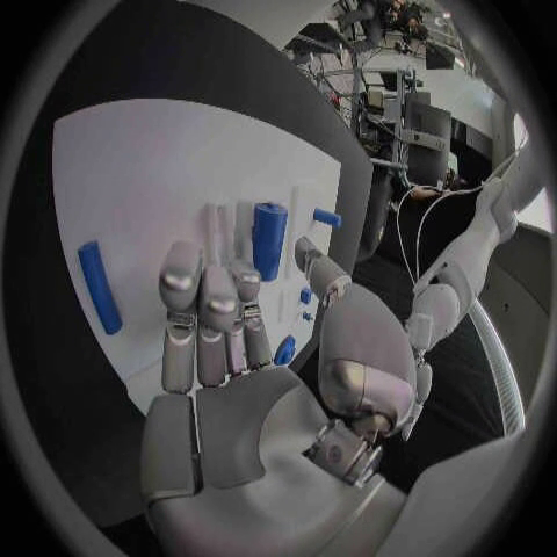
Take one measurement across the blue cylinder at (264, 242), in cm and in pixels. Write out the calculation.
True size ~ 2.6 cm
Endpoints: (253, 241), (282, 244)
Size in pixels = sqrt((282 - 253)**2 + (244 - 241)**2) = 29 px
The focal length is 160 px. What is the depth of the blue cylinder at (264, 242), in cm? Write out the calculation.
Depth = focal length * true size / size in pixels = 160 * 2.6 / 29 = 14.3 cm
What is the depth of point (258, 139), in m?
0.12
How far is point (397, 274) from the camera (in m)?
2.26
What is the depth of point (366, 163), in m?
0.40
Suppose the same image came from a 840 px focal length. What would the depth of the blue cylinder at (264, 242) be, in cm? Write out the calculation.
Depth = focal length * true size / size in pixels = 840 * 2.6 / 29 = 75.3 cm
